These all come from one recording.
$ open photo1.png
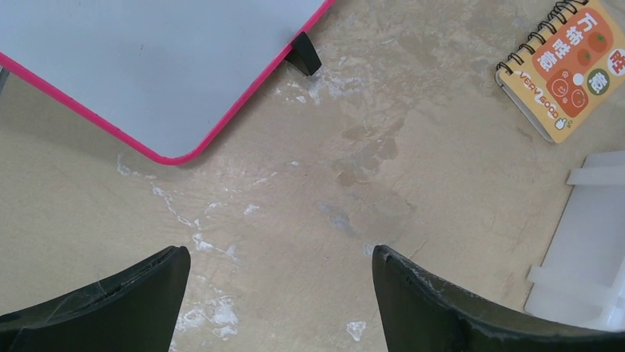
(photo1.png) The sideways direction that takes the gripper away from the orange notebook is left.
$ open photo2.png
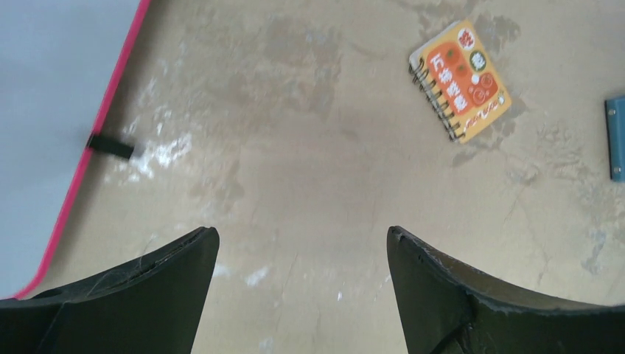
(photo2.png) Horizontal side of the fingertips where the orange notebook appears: right
